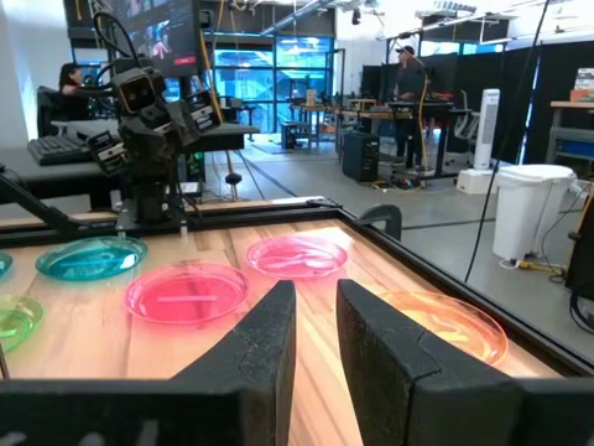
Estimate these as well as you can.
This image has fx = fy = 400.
Q: Estimate, in the real 3D scene, the distance from the point at (167, 45) to the pink plates at (186, 294). Use cm.
A: They're about 90 cm apart.
Q: i need the depth for the pink plates at (186, 294)
Use cm.
A: The pink plates at (186, 294) sits about 51 cm away.
Q: So how far away from us is the point at (453, 88) in this picture (cm)?
A: Around 481 cm.
Q: Along the viewing direction, how far away is the point at (408, 410) (cm)?
A: I'd estimate 6 cm.
Q: Which is farther away in this picture, the point at (354, 154) or the point at (167, 45)?
A: Farther: the point at (354, 154)
Q: How far is the point at (328, 58) from where the picture was taken (cm)?
A: It's about 548 cm away.
Q: From this vantage point, how far off is the point at (261, 56) (cm)?
A: Roughly 530 cm from the viewpoint.
Q: Find the real distance, not the image one, between the point at (354, 154) and the point at (261, 56). Use cm.
A: 182 cm or so.
